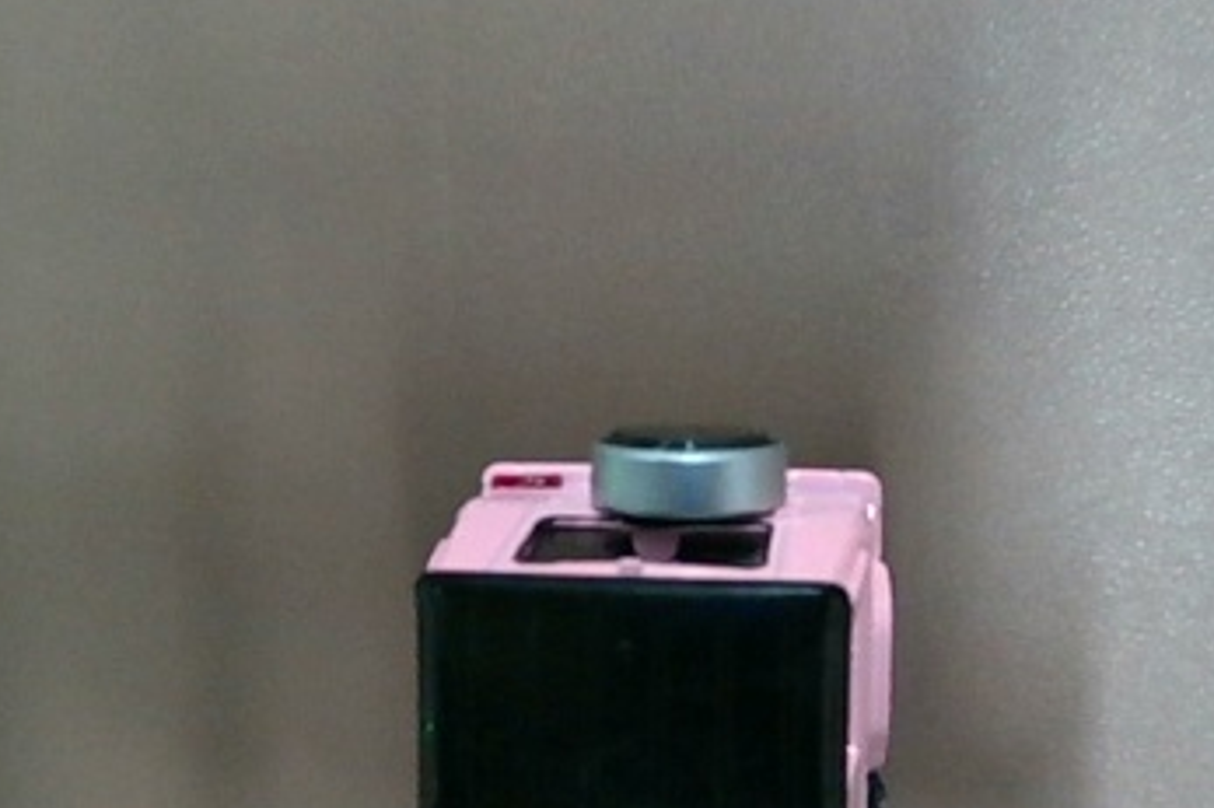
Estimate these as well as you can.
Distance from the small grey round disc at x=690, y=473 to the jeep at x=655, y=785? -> The jeep and the small grey round disc are 1.2 inches apart.
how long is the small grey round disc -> A ruler laid along the small grey round disc would read about 0.8 inches.
